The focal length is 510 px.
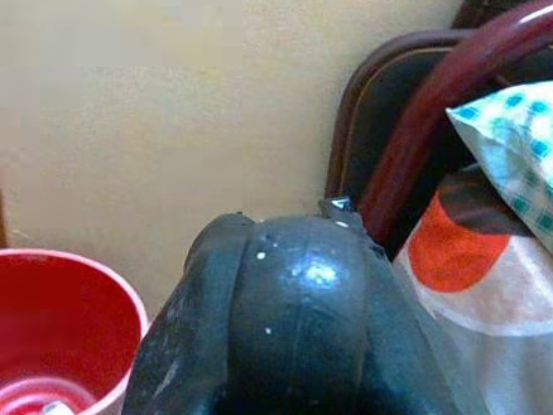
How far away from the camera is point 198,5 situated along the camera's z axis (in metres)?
0.529

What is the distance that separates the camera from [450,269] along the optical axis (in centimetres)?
50.1

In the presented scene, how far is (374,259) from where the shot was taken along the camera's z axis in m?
0.073

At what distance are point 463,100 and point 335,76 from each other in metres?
0.157

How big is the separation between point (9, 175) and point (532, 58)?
603 millimetres

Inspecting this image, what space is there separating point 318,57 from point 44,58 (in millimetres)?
304

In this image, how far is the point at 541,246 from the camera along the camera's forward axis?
44.4 cm

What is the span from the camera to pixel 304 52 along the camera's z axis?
0.578m

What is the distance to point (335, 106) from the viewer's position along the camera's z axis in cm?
62.5

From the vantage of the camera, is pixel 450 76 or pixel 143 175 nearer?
pixel 450 76

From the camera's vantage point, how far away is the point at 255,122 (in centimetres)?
62.5

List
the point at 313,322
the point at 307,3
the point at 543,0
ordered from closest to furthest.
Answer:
the point at 313,322, the point at 543,0, the point at 307,3

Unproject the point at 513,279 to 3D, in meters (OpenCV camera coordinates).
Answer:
(0.199, 0.060, 0.445)

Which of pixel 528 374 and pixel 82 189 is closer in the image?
pixel 528 374

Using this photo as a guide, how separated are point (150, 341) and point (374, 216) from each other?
1.766ft

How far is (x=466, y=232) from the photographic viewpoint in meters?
0.491

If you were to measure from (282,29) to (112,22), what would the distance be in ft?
0.594

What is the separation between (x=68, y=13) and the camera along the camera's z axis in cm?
51.4

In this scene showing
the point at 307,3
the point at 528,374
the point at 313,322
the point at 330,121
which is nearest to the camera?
the point at 313,322

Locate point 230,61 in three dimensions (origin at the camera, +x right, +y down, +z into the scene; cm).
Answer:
(-5.2, -16.5, 57.2)

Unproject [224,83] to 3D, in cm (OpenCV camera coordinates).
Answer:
(-6.1, -14.4, 58.8)

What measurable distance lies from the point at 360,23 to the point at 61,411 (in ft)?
2.270
